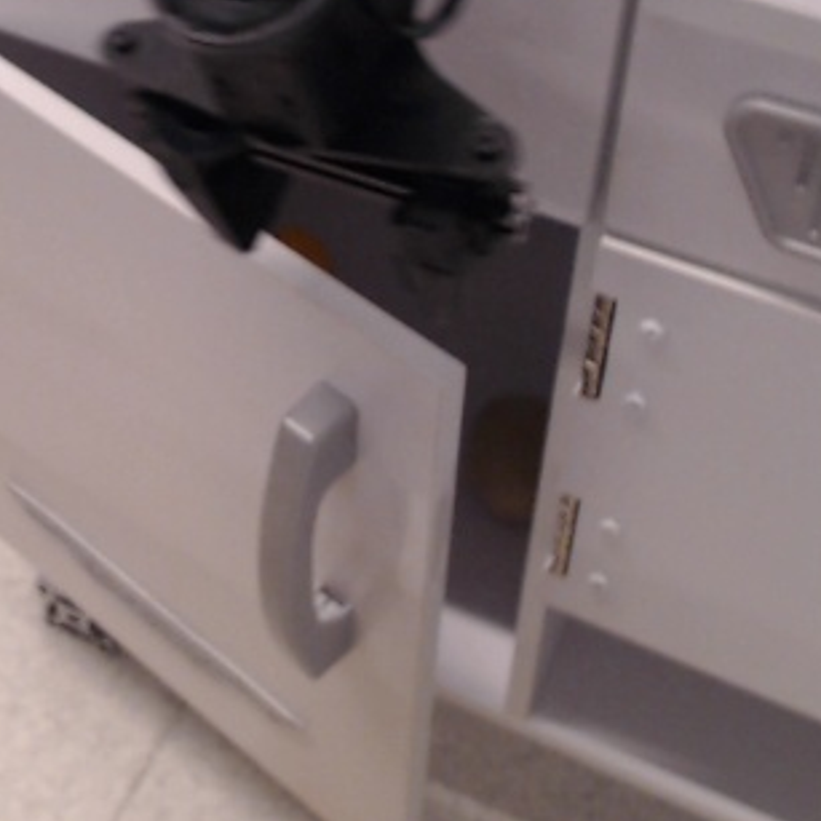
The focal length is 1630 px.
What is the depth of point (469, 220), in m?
0.36
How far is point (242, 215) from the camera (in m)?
0.42
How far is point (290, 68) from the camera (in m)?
0.33
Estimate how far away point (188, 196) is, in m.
0.41
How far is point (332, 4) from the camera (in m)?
0.33
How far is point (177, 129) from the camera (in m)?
0.39
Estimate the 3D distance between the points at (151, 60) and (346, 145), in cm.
5.6
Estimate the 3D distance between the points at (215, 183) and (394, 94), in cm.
6.4
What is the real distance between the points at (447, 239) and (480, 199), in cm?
1.1
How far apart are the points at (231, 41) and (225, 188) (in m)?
0.09
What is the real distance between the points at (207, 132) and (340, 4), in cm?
6.5
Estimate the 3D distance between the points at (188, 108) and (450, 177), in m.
0.07
